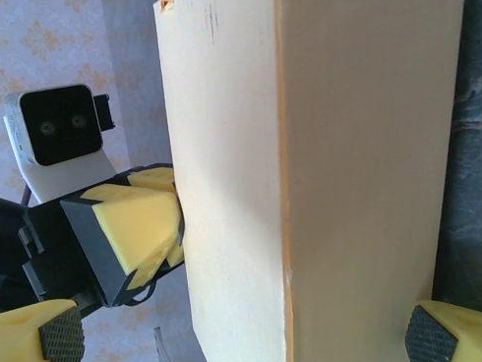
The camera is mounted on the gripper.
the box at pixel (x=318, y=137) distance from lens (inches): 2.7
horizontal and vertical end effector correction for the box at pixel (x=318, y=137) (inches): 0.5 right; 1.9 up
